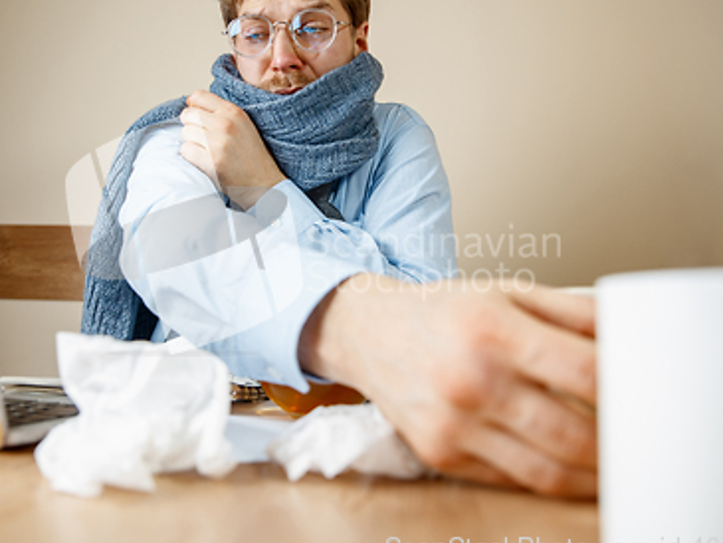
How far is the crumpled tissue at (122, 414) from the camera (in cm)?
25.3
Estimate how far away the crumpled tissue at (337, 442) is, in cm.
25.2
